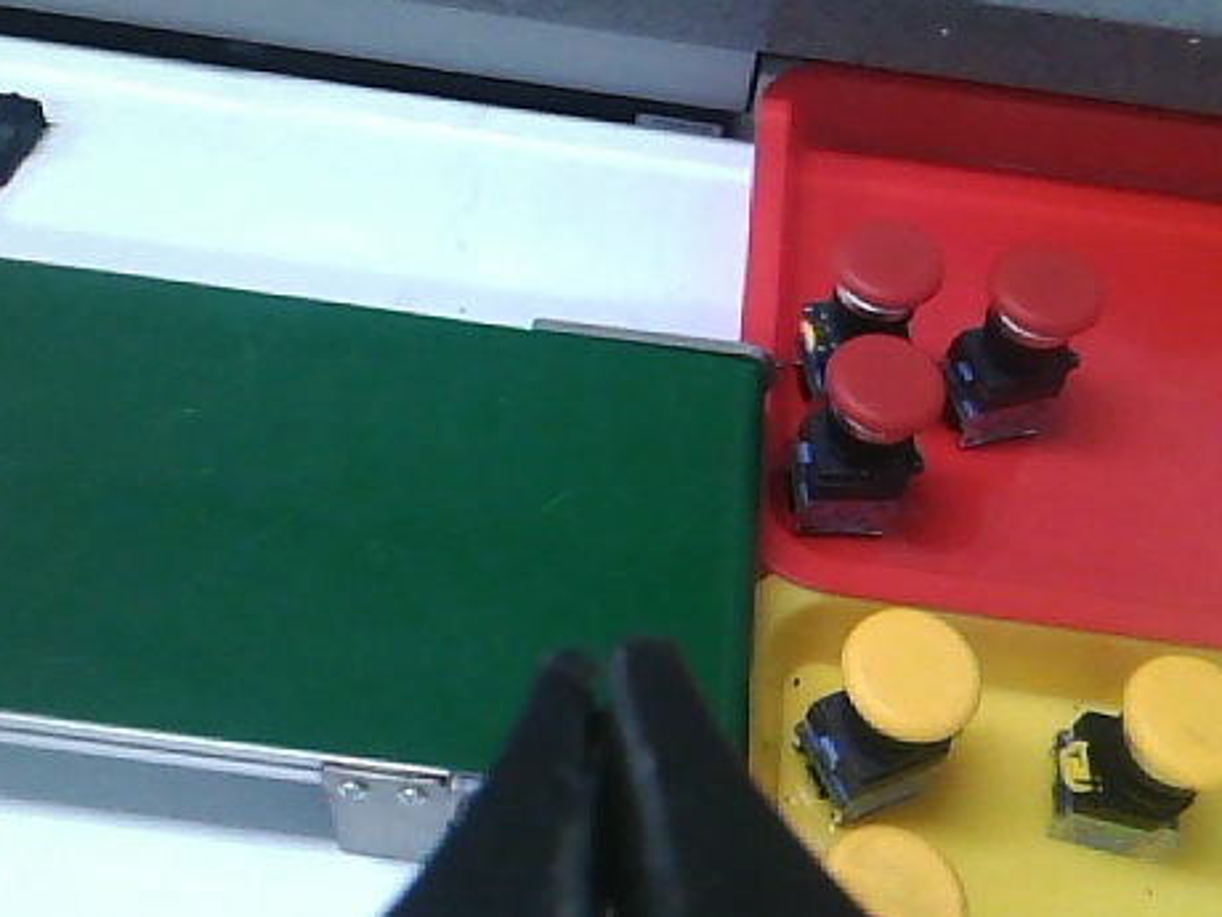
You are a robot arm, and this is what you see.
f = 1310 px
(1) Camera-to-round red button at pixel [880, 381] range?
A. 407 mm
B. 260 mm
C. 637 mm
D. 166 mm
Solution: A. 407 mm
(2) To grasp the round red button at pixel [880, 381], what opening width is needed?
A. 17 mm
B. 36 mm
C. 75 mm
Solution: B. 36 mm
